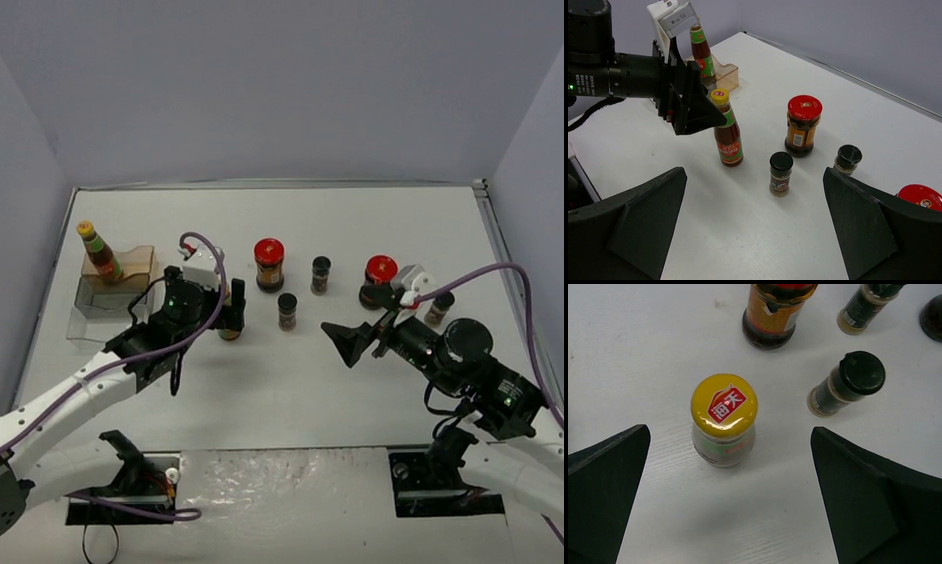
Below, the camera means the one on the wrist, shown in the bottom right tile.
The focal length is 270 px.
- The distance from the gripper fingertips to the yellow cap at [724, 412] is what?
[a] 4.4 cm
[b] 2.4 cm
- [b]
